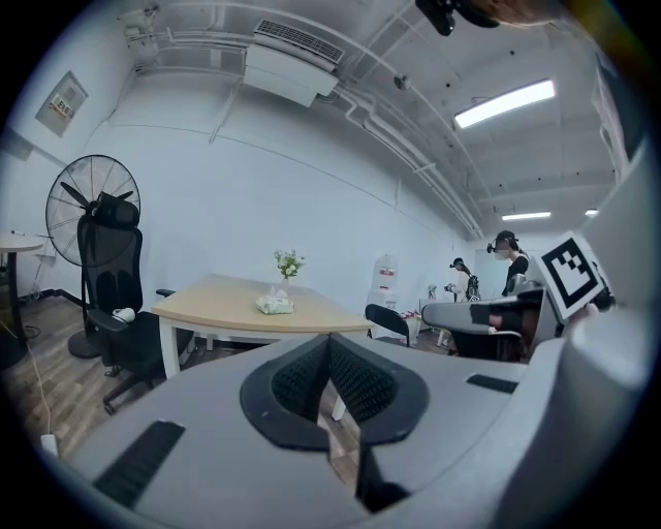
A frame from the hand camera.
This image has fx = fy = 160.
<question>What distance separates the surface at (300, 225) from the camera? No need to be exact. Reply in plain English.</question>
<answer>The surface at (300, 225) has a depth from the camera of 160cm.</answer>
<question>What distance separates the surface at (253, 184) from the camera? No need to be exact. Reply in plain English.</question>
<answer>The surface at (253, 184) has a depth from the camera of 136cm.</answer>
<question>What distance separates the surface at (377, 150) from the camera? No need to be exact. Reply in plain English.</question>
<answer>The surface at (377, 150) has a depth from the camera of 212cm.</answer>
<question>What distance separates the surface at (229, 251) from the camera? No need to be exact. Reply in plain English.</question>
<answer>The surface at (229, 251) has a depth from the camera of 130cm.</answer>
